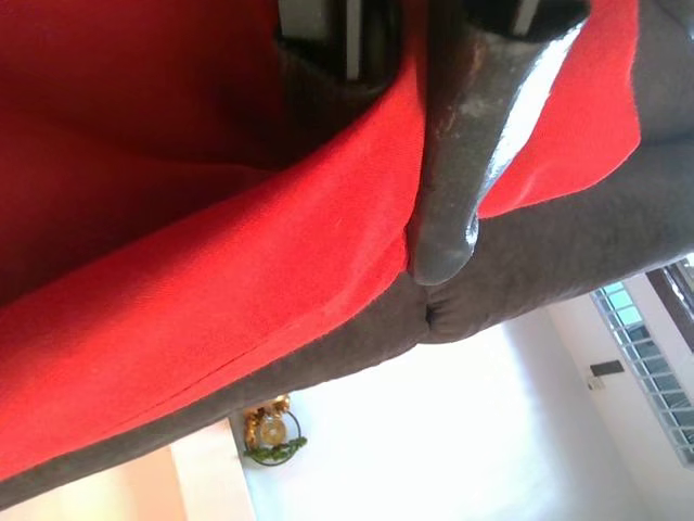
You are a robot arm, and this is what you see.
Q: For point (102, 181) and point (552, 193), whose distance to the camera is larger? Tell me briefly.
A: Point (552, 193).
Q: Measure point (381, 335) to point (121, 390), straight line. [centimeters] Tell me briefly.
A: Roughly 50.8 cm in a straight line.
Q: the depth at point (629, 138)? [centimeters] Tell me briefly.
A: 9.1 cm.
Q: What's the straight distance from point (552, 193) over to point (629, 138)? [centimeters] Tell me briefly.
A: Roughly 1.9 cm.
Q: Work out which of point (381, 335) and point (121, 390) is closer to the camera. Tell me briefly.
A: Point (121, 390) is the nearer one.
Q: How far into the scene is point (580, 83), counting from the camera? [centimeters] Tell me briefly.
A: Roughly 7.4 cm from the viewpoint.
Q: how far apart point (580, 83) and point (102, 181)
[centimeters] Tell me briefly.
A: They're about 8.1 cm apart.
